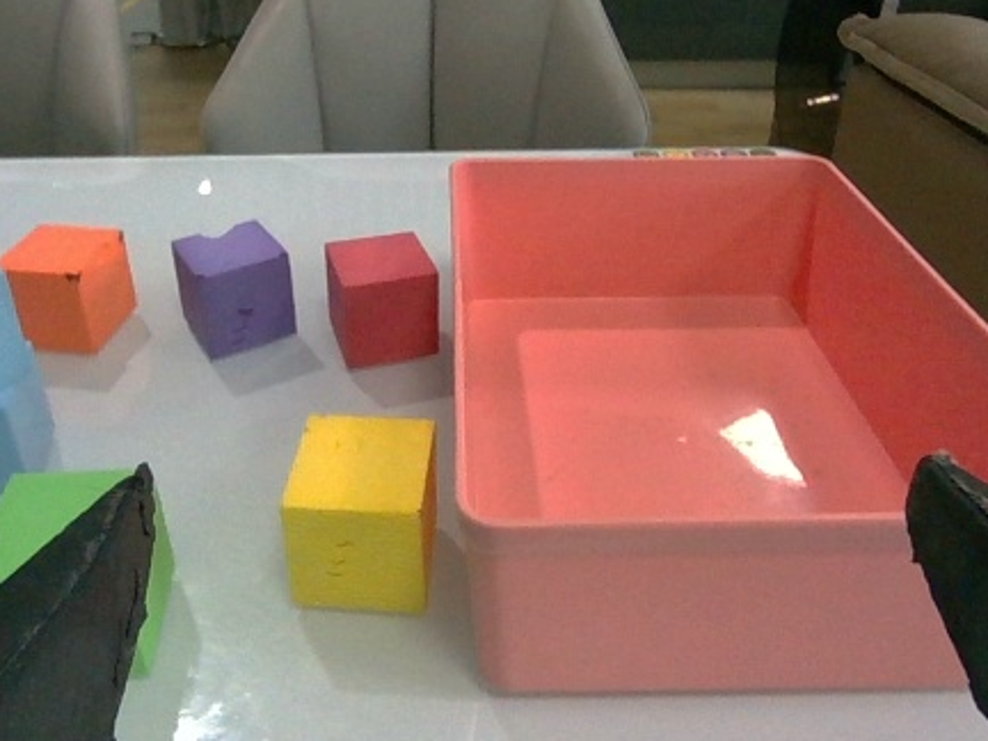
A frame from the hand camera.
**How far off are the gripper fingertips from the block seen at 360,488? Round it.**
~30 centimetres

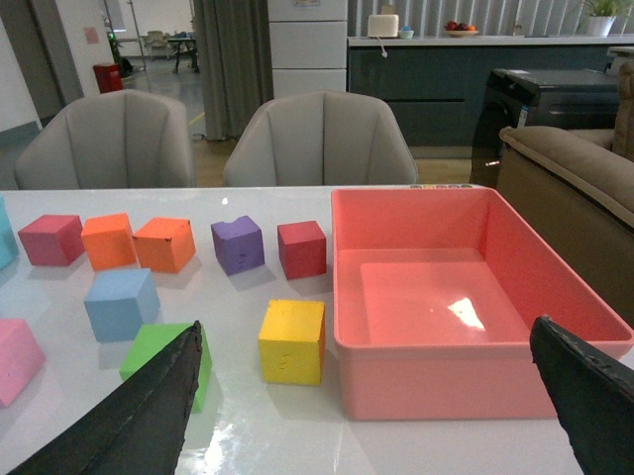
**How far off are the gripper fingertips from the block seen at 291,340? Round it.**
~29 centimetres

